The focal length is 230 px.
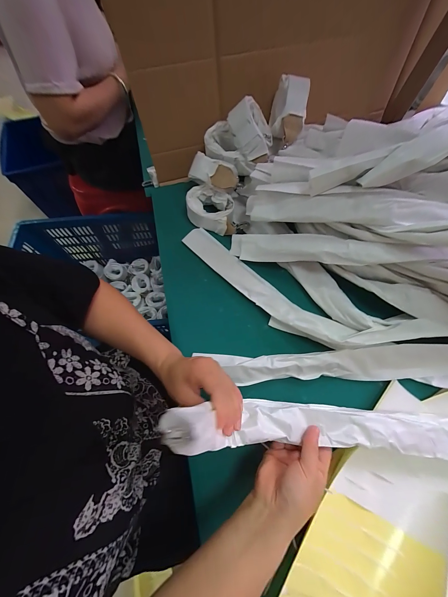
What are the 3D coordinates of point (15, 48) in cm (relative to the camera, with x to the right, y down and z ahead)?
(-46.8, -56.2, 51.3)

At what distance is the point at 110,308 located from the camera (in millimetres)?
334

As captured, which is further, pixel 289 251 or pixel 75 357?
pixel 289 251

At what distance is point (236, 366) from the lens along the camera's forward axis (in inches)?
14.45

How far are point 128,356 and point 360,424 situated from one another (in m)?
0.428

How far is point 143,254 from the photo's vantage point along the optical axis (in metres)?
1.190

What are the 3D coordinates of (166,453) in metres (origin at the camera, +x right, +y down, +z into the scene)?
(-0.109, 0.295, 0.436)

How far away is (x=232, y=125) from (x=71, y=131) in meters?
0.472

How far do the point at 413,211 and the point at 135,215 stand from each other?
926 mm

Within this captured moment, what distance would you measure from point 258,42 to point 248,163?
194 mm

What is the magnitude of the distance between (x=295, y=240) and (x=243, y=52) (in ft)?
1.210

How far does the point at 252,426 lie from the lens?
0.928 ft

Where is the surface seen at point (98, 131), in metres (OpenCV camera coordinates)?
(-0.376, -0.500, 0.686)

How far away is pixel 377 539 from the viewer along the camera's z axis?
11.55 inches

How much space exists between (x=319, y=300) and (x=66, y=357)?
1.299ft

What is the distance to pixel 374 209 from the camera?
357 millimetres

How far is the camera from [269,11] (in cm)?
34.0

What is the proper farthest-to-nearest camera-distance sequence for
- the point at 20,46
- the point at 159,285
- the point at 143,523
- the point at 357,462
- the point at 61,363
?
the point at 159,285 → the point at 20,46 → the point at 143,523 → the point at 357,462 → the point at 61,363

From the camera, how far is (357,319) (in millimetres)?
396

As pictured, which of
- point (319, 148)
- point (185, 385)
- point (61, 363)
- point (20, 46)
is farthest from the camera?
point (20, 46)

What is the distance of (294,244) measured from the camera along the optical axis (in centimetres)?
41.8

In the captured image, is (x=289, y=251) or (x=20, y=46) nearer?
(x=289, y=251)

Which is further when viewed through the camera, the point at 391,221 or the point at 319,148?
the point at 319,148
